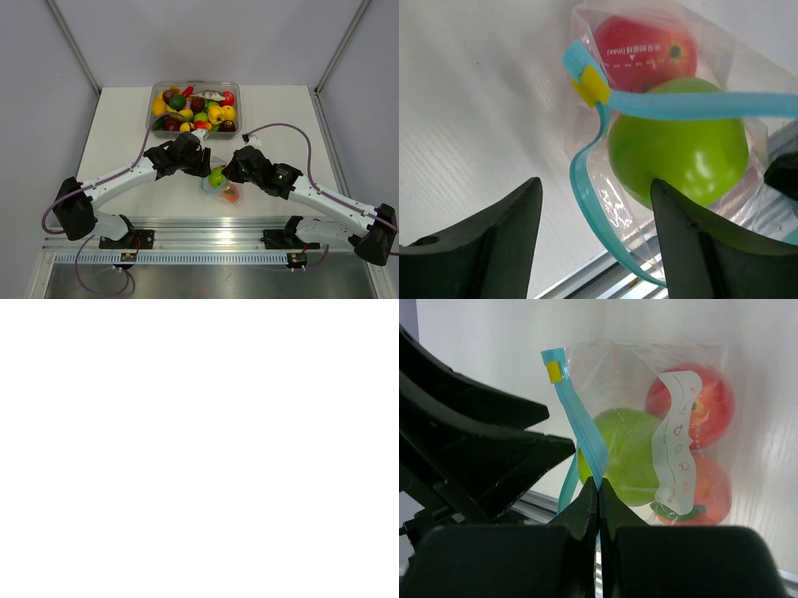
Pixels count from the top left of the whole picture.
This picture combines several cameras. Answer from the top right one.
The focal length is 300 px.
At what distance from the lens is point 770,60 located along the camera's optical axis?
12.99 inches

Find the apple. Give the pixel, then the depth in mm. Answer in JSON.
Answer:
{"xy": [678, 146], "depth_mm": 142}

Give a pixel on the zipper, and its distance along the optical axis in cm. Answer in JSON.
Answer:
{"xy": [702, 104], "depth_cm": 11.5}

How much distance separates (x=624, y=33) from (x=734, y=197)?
0.25 metres

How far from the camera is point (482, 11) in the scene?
0.23 metres

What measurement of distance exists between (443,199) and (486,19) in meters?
0.15

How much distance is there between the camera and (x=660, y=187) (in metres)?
0.14

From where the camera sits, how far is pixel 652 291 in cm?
34.4

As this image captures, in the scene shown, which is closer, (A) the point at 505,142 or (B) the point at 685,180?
(B) the point at 685,180

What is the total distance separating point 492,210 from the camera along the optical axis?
10.1cm

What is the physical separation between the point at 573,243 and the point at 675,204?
211 millimetres

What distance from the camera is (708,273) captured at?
0.242 feet

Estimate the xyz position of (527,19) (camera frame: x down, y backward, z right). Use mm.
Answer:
(-106, -244, -58)

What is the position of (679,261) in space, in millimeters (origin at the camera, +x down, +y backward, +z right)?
(38, -101, 27)

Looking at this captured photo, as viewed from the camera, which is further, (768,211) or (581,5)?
(768,211)

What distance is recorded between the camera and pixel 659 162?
0.15 meters

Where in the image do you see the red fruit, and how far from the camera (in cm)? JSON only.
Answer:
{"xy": [643, 50], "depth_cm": 20.6}

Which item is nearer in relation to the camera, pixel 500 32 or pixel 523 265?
pixel 523 265

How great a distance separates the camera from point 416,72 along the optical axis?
228 mm
